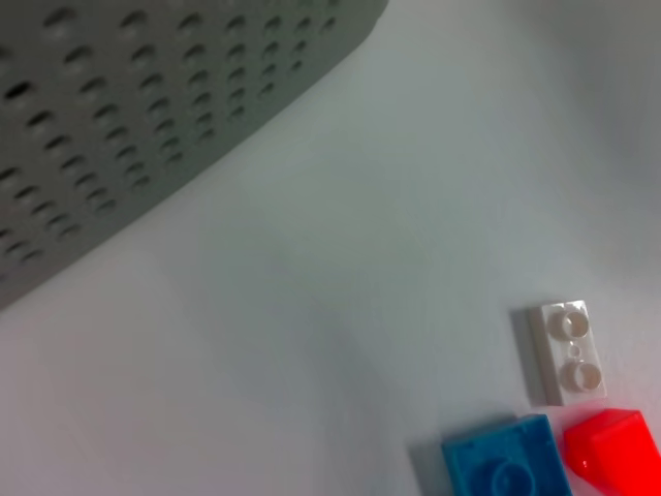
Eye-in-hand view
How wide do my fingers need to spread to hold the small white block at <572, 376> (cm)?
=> 1.7 cm.
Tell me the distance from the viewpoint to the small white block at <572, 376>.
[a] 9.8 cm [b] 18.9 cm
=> b
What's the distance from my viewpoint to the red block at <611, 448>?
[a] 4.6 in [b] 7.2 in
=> b
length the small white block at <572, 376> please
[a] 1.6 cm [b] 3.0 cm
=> b
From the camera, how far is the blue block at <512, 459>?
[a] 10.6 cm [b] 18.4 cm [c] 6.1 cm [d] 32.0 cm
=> b
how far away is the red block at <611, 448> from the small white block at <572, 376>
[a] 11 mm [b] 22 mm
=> b
